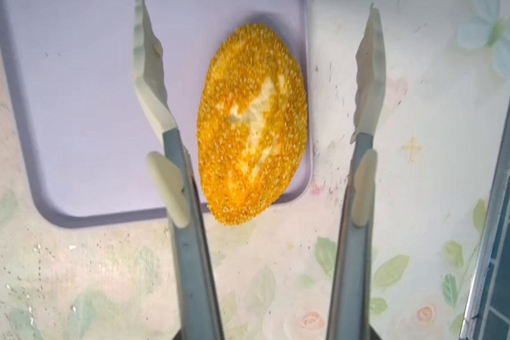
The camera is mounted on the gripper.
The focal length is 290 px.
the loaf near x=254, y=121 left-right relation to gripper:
Left
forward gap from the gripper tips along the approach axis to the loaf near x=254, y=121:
16.5 centimeters
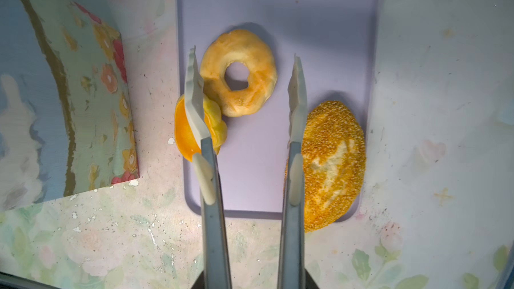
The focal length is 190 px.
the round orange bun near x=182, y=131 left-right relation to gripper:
Left
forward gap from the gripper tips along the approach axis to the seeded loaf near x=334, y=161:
14.5 centimeters
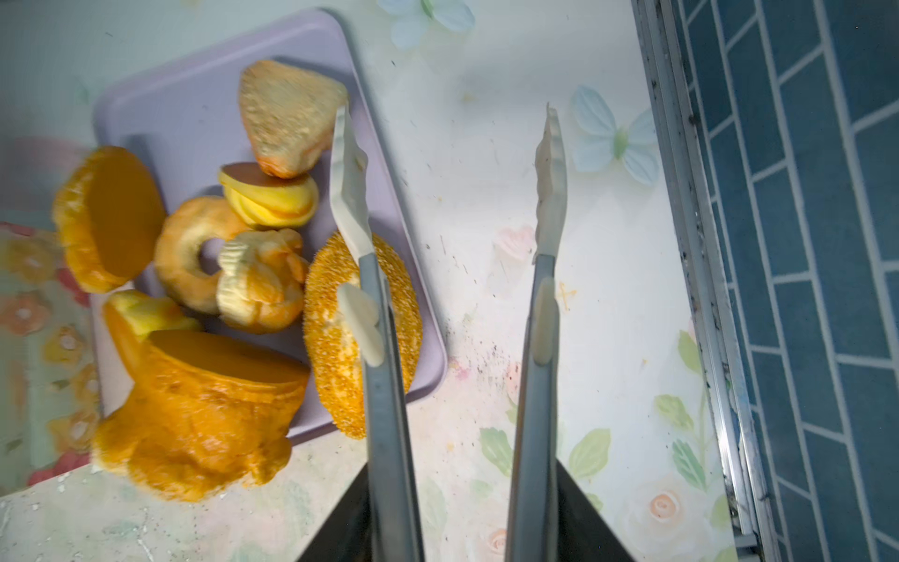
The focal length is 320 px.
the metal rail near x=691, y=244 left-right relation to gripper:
Right
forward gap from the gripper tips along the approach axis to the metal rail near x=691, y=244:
24.0 centimeters
